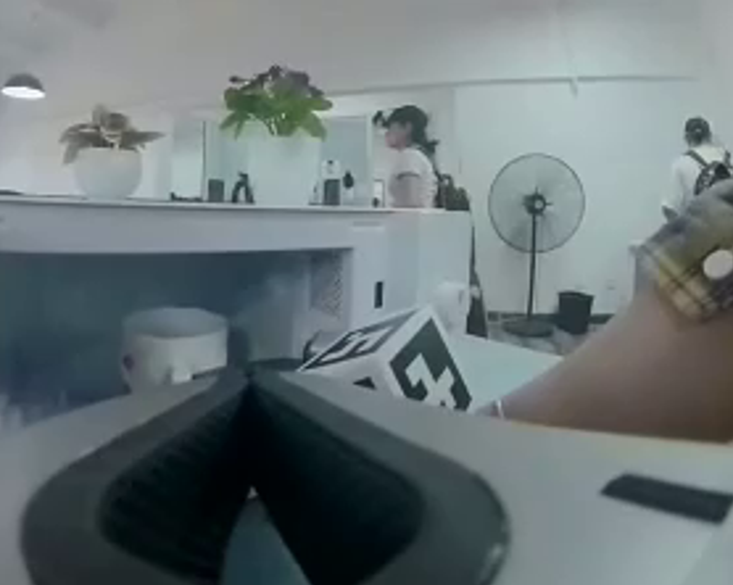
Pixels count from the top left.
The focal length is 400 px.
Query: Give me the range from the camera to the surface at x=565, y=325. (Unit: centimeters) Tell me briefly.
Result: Relative to the camera, the surface at x=565, y=325 sits at a depth of 356.7 cm.
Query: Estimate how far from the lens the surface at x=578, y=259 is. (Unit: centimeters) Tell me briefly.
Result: Along the camera's viewing axis, the surface at x=578, y=259 is 359.6 cm out.
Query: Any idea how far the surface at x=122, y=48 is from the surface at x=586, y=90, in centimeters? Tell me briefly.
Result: The distance from the surface at x=122, y=48 to the surface at x=586, y=90 is 515.2 cm.
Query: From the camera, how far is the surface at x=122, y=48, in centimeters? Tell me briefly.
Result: Measured from the camera, the surface at x=122, y=48 is 357.7 cm away.
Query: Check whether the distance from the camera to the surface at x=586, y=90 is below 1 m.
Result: no
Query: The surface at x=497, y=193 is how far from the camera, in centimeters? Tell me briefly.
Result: The z-distance from the camera to the surface at x=497, y=193 is 343.0 cm.
